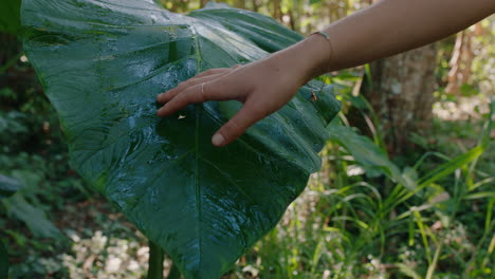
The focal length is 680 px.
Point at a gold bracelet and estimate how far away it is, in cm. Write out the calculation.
Position in the image: (326, 38)
Edges: (316, 31), (332, 57)
Apparent span = sqrt((332 - 316)**2 + (57 - 31)**2) = 31 px
Actual span ~ 3.6 cm
Distance from the camera = focal length * actual span / apparent span = 680 * 3.6 / 31 = 79.0 cm
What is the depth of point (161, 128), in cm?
76.4
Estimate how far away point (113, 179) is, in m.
0.71
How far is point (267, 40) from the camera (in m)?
1.16
